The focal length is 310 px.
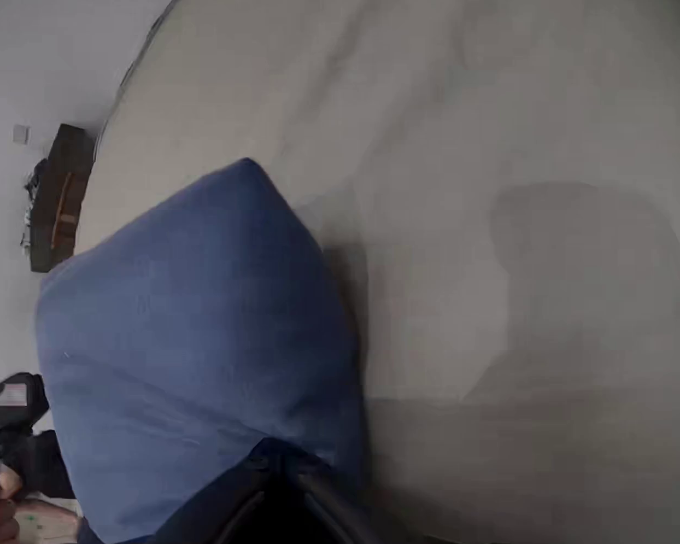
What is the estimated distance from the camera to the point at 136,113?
1.444 ft

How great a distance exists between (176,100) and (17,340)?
2.355 meters

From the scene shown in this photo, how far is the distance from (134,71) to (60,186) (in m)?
0.796

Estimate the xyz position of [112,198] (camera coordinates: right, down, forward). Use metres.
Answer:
(-0.359, -0.133, 0.405)

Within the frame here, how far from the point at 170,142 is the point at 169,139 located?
0.011m

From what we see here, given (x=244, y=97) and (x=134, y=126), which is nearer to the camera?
(x=244, y=97)

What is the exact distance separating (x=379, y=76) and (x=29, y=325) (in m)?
2.535

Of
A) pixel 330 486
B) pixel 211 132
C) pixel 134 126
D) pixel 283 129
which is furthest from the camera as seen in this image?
pixel 134 126

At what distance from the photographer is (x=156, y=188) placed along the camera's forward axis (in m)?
0.238

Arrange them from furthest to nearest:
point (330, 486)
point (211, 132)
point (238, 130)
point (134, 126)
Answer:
point (134, 126) → point (211, 132) → point (238, 130) → point (330, 486)

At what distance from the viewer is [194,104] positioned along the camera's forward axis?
0.219 metres

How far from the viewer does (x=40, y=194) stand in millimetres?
983

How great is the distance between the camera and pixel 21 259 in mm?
1390

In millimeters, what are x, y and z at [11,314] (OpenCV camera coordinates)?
(-2235, 196, 1289)

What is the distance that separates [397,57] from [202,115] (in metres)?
0.166

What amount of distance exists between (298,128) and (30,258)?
7.346 ft

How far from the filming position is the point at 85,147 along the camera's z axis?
49.76 inches

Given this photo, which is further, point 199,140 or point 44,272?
point 44,272

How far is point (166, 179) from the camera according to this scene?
22.3 cm

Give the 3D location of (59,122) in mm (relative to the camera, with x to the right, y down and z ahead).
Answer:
(-1420, -889, 1079)

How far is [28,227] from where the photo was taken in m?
1.130

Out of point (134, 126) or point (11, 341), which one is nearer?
point (134, 126)

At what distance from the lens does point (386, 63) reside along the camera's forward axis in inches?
3.92
